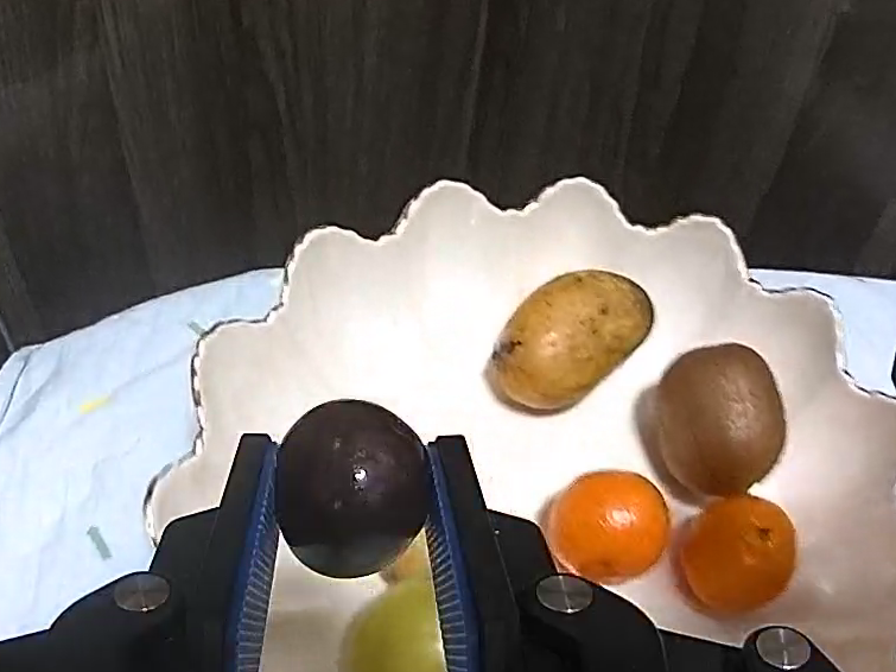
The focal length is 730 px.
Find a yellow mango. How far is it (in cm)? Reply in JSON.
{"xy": [573, 341], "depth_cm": 28.7}
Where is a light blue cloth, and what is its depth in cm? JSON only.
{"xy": [27, 473], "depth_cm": 27.7}
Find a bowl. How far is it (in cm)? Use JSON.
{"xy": [455, 236], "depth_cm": 30.8}
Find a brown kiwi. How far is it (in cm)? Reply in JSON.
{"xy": [722, 419], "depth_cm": 25.0}
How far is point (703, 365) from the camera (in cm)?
26.3
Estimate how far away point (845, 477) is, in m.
0.24
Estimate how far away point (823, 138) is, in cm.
40.8
